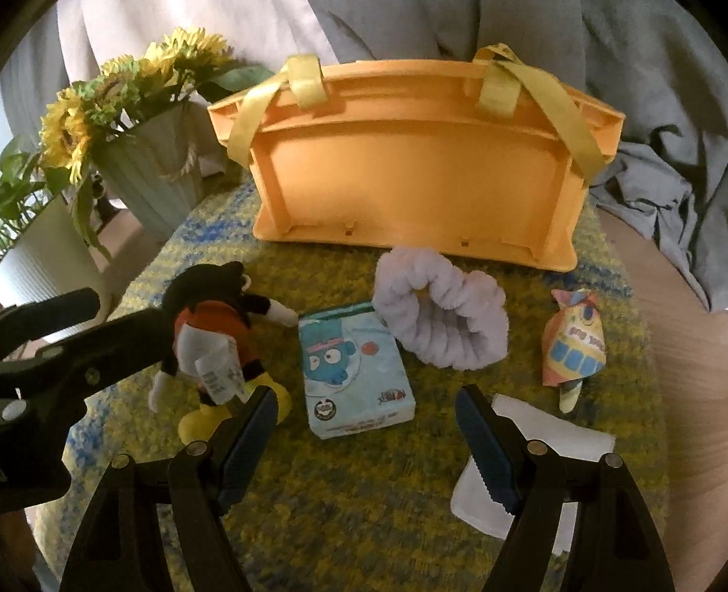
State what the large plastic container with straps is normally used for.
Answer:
Storing or carrying things
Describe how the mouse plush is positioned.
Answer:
It is lying face down with its back and white tag showing.
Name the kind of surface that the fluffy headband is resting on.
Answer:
A woven yellow and blue fabric surface
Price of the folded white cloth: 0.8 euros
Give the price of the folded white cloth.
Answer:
0.8 euros
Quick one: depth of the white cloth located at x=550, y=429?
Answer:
The white cloth located at x=550, y=429 sits about 12.5 cm away.
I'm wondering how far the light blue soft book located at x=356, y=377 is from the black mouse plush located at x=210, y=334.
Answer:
Straight line: 7.4 cm.
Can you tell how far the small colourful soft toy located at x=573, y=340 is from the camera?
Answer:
It's about 13.0 cm away.
